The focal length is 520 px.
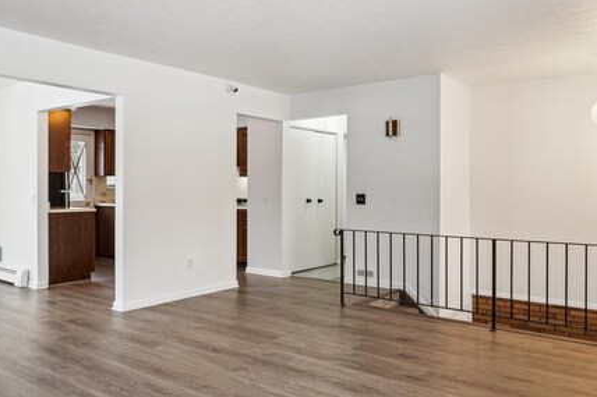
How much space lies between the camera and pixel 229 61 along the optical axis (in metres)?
5.35

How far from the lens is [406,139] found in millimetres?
6204

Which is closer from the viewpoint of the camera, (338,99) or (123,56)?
(123,56)

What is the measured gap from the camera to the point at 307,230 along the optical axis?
772cm

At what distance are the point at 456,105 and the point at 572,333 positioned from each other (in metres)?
2.96

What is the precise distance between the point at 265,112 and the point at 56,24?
3.24 metres

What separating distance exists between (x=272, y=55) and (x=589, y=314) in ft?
15.3

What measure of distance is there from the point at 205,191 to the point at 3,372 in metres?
3.03

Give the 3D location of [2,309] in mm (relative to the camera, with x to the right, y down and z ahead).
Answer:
(-3118, 1172, 5352)

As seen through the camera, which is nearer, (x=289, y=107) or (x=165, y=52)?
(x=165, y=52)

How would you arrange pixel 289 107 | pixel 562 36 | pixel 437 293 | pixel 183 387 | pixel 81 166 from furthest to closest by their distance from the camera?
1. pixel 81 166
2. pixel 289 107
3. pixel 437 293
4. pixel 562 36
5. pixel 183 387

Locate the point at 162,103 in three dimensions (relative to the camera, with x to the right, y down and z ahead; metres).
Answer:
(-1.48, -1.04, 5.58)

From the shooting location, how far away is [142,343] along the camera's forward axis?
419 centimetres

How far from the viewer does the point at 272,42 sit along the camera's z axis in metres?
4.60

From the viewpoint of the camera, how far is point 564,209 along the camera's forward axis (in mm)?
6255

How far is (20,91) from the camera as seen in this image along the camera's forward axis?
22.4 ft

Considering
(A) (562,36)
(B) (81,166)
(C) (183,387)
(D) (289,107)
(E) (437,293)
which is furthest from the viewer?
(B) (81,166)

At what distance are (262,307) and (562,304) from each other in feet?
12.0

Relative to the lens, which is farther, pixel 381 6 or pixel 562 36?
pixel 562 36

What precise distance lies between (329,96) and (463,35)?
8.68 feet

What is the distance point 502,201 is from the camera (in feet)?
21.8

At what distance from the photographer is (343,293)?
581 cm

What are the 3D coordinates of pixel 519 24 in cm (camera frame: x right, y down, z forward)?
(176, -139, 416)
